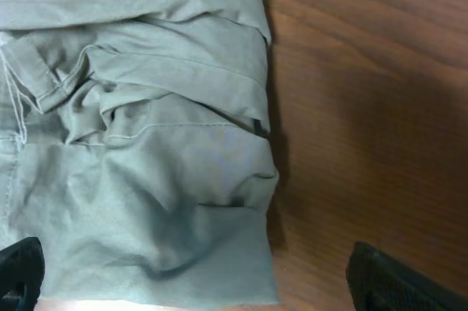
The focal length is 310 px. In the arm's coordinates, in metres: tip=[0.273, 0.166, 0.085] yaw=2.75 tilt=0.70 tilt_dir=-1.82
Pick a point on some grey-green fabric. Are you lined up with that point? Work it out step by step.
Grey-green fabric: pixel (129, 176)
Spot straight below the gripper: (210, 253)
Offset right in the image ≈ -0.046 m
Offset up in the image ≈ 0.040 m
Image right, in the arm's axes = (cos(yaw), sin(yaw)) = (cos(2.75), sin(2.75)) = (-0.924, 0.382)
Image up, in the arm's axes = (-sin(yaw), cos(yaw)) = (-0.382, -0.924)
Move = offset right * image right + offset up * image up = -0.046 * (-0.924, 0.382) + 0.040 * (-0.382, -0.924) = (0.027, -0.055) m
Target = tip + move = (0.273, 0.166) + (0.027, -0.055) = (0.300, 0.111) m
Length of the move = sqrt(0.027^2 + (-0.055)^2) = 0.061 m
Lined up (within 0.02 m)? 0.061 >= 0.02, so no
